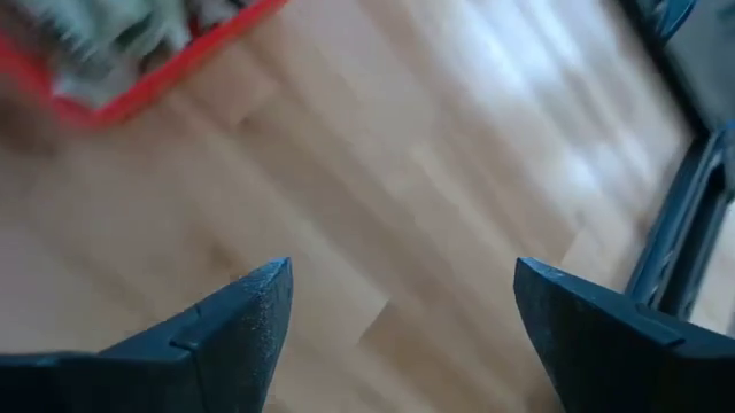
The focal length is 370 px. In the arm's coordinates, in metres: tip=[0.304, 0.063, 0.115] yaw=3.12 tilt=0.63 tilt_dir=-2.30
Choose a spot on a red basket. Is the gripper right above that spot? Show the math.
Red basket: at (21, 64)
Going straight down, the gripper lands at: (298, 258)
Error right in the picture ≈ -0.132 m
Error up in the picture ≈ 0.087 m
Picture right, in the arm's axes = (cos(yaw), sin(yaw)) = (cos(3.12), sin(3.12)) = (-1.000, 0.022)
Picture up, in the arm's axes = (-sin(yaw), cos(yaw)) = (-0.022, -1.000)
Move = error right * picture right + error up * picture up = -0.132 * (-1.000, 0.022) + 0.087 * (-0.022, -1.000) = (0.130, -0.090) m
Target = tip + move = (0.304, 0.063) + (0.130, -0.090) = (0.434, -0.027) m
Length of the move = sqrt(0.130^2 + (-0.090)^2) = 0.158 m
Lined up (within 0.02 m)? 0.158 >= 0.02, so no
